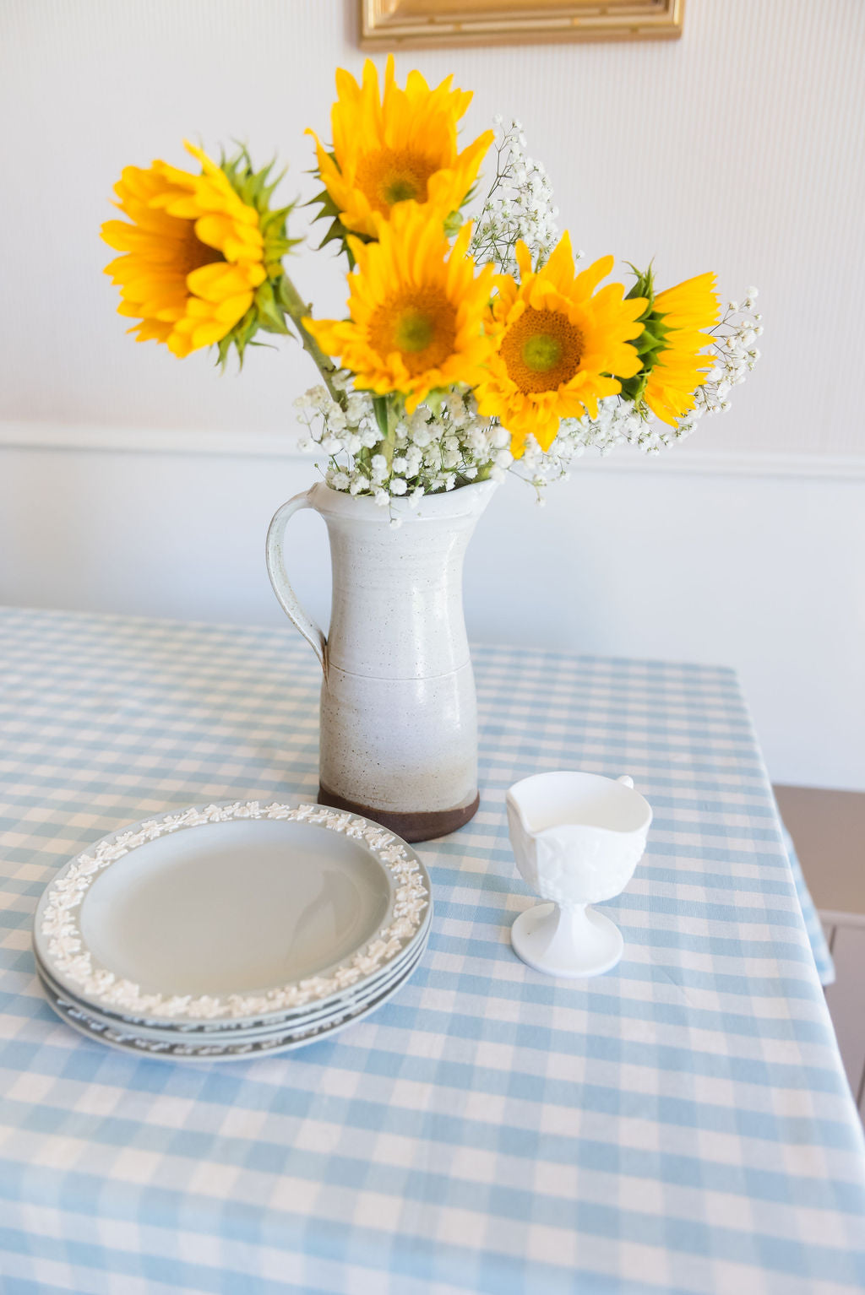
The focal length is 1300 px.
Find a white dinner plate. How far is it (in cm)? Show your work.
Location: (232, 913)
Opposite edges: (34, 940), (427, 890)
Span in the image = sqrt((427 - 34)^2 + (940 - 890)^2) = 396 px
Actual span: about 23.1 cm
Distance = focal length * actual span / span in the image = 1300 * 23.1 / 396 = 75.8 cm
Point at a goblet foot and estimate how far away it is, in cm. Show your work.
Location: (566, 940)
Opposite edges: (510, 933), (623, 948)
Span in the image = sqrt((623 - 510)^2 + (948 - 933)^2) = 114 px
Actual span: about 6.6 cm
Distance = focal length * actual span / span in the image = 1300 * 6.6 / 114 = 75.3 cm
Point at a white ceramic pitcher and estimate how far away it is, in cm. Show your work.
Location: (394, 655)
Opposite edges: (373, 500), (410, 839)
Span in the image = sqrt((410 - 373)^2 + (839 - 500)^2) = 341 px
Actual span: about 21.8 cm
Distance = focal length * actual span / span in the image = 1300 * 21.8 / 341 = 83.1 cm
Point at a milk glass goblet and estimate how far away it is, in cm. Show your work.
Location: (573, 865)
Opposite edges: (563, 974), (582, 775)
Span in the image = sqrt((582 - 563)^2 + (974 - 775)^2) = 200 px
Actual span: about 11.6 cm
Distance = focal length * actual span / span in the image = 1300 * 11.6 / 200 = 75.4 cm
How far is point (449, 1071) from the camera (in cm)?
67.9
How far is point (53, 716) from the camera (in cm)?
105.9
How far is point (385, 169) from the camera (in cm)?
68.7
